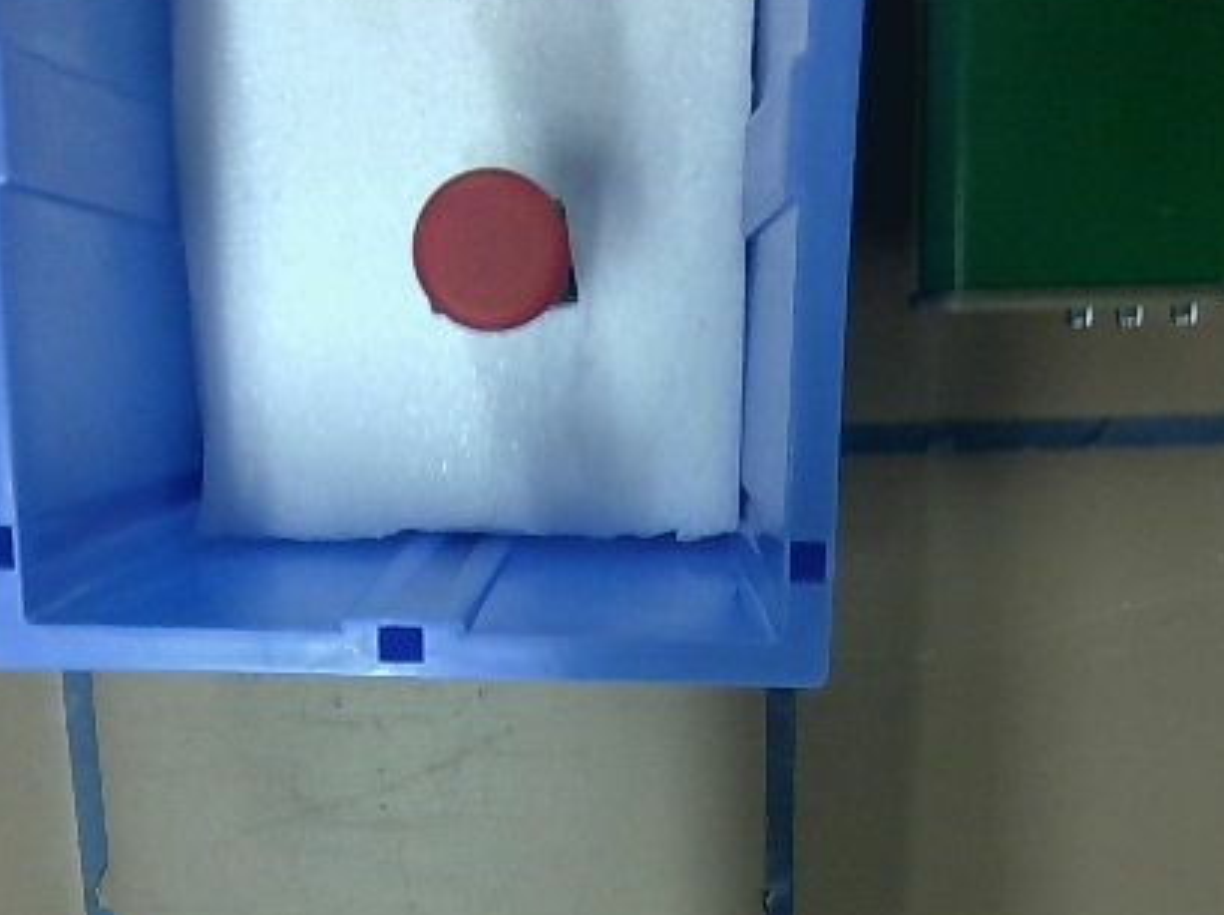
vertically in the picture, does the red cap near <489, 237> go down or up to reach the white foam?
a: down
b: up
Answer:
b: up
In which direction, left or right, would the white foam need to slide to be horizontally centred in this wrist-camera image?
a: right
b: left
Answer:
a: right
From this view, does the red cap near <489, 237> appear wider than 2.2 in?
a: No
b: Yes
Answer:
a: No
